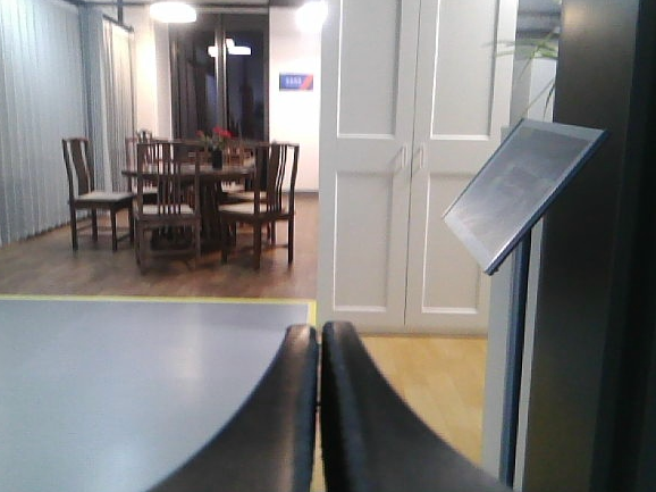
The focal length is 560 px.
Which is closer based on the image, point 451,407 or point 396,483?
point 396,483

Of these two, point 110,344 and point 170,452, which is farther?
point 110,344

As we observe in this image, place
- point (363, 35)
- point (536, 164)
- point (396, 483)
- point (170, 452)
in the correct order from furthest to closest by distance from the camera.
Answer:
point (363, 35) → point (170, 452) → point (536, 164) → point (396, 483)

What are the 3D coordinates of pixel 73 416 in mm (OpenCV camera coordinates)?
(-1016, 678, 2242)

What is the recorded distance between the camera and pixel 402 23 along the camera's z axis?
2644 mm

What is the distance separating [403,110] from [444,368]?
1.255m

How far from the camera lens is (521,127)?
33.45 inches

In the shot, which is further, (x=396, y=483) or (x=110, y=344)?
(x=110, y=344)

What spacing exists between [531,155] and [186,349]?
2454 mm

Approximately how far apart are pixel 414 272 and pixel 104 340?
1.699 meters

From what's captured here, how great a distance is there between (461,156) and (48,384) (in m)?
2.209

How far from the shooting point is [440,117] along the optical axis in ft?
8.959

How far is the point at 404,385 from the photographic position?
2.490 metres

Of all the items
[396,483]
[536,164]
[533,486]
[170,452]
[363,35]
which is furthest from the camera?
[363,35]

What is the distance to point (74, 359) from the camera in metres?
2.776

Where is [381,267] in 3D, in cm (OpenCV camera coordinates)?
(28.4, 11.6, 296.1)

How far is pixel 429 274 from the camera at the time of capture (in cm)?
296.3

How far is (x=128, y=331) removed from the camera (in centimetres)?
314.7

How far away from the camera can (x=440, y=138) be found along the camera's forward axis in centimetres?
275.8

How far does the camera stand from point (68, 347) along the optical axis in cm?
292.2

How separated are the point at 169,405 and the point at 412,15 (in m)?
2.073

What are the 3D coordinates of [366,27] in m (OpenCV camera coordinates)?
(0.181, -1.045, 2.647)

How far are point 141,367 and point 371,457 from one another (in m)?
2.812
